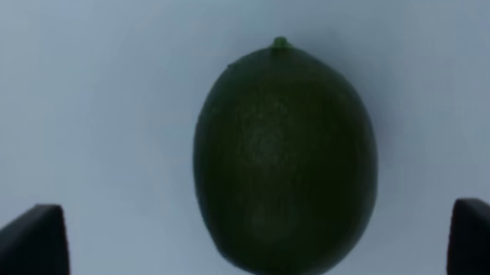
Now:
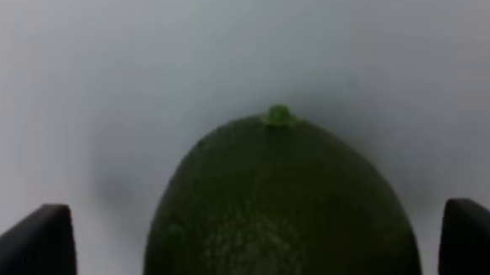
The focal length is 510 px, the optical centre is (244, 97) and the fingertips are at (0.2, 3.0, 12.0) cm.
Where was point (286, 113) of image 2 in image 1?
[285, 41]
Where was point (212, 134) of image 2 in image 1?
[237, 59]
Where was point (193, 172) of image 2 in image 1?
[226, 77]
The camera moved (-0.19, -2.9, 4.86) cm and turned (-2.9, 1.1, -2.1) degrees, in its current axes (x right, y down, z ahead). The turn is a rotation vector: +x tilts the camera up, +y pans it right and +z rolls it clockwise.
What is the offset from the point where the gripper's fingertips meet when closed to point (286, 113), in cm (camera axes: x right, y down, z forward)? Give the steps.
In image 1: (285, 41)
Lens distortion: small
Without the rotation = (285, 41) rotated by (2.9, -1.1, 2.1) degrees = (278, 16)
Disparity in y = 16 − 113 = -97 px
Pixels from centre = 16 − 97 = -81 px
Depth = (focal length × move down − pixels from centre × move ahead) ÷ disparity = (510 × (-2.9) − (-81) × 4.86) ÷ (-97) = (-1479 − (-393.66)) ÷ (-97) = -1085.34 ÷ (-97) = 11.2 cm
Right of the camera = (x − centre x) × depth ÷ focal length = (286 − 244) × 11.2 ÷ 510 = 0.9 cm
Down from the camera = (y − centre y) × depth ÷ focal length = (113 − 97) × 11.2 ÷ 510 = 0.4 cm
From the fingertips = (right, down, depth) − fingertips = (0.9, 0.4, 11.2) − (0.2, 3.0, 12.0) = (0.7, -2.6, -0.8) cm
Between the fingers? no
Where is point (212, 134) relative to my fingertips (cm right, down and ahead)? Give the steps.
In image 1: (237, 59)
Lens distortion: small
Without the rotation = (237, 59) rotated by (2.9, -1.1, 2.1) degrees = (229, 32)
Disparity in y = 32 − 134 = -102 px
Pixels from centre = 32 − 97 = -65 px
Depth = (focal length × move down − pixels from centre × move ahead) ÷ disparity = (510 × (-2.9) − (-65) × 4.86) ÷ (-102) = (-1479 − (-315.9)) ÷ (-102) = -1163.1 ÷ (-102) = 11.4 cm
Right of the camera = (x − centre x) × depth ÷ focal length = (212 − 244) × 11.4 ÷ 510 = -0.7 cm
Down from the camera = (y − centre y) × depth ÷ focal length = (134 − 97) × 11.4 ÷ 510 = 0.8 cm
From the fingertips = (right, down, depth) − fingertips = (-0.7, 0.8, 11.4) − (0.2, 3.0, 12.0) = (-0.9, -2.2, -0.6) cm
Between the fingers? no
